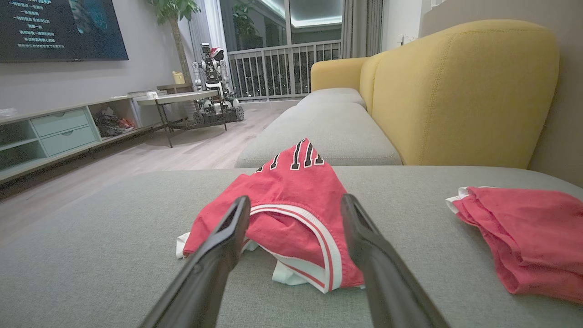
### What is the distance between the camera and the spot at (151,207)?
About 16.5 in

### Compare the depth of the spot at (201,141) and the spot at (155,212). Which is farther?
The spot at (201,141)

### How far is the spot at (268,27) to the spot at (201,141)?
About 108.4 in

